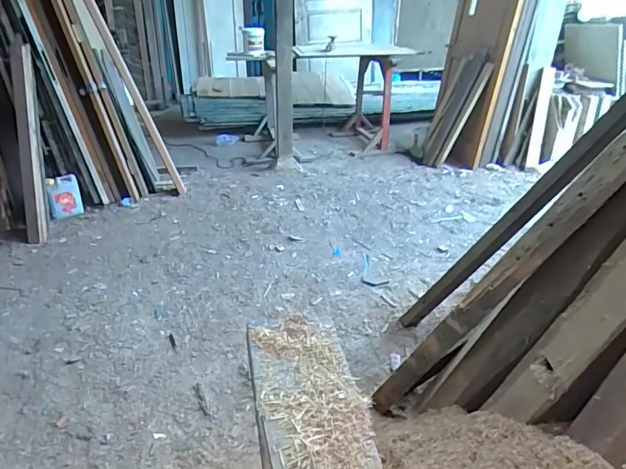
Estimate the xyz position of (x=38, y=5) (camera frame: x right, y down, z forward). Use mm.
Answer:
(-1212, -1012, 1956)

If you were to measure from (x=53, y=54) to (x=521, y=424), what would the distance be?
2425 millimetres

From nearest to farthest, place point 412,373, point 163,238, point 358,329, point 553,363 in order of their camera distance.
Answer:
1. point 553,363
2. point 412,373
3. point 358,329
4. point 163,238

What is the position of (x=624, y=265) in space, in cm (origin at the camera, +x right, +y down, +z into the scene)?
(61.3, 6.1, 98.0)

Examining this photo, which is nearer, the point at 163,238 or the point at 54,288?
the point at 54,288

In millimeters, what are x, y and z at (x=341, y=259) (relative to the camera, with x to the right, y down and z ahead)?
(156, 145, 2678)

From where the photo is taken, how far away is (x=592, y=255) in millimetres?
1092

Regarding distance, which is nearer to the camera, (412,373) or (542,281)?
(542,281)

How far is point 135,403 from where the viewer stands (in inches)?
67.67

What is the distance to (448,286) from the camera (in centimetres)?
196.8

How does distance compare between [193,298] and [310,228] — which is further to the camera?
[310,228]

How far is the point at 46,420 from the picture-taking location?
162.2 centimetres

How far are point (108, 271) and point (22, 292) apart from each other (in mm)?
410

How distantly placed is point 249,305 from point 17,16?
1.687m

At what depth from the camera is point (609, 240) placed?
3.489ft

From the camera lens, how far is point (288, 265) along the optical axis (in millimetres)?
2623

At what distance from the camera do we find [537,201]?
5.277 ft

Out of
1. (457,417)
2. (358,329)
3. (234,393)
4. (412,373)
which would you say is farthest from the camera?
(358,329)

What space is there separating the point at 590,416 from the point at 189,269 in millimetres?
1951

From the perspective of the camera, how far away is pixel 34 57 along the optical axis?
7.079ft

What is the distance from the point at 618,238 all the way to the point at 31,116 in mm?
2625

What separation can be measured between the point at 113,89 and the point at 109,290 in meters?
1.183

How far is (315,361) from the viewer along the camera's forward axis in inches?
35.99
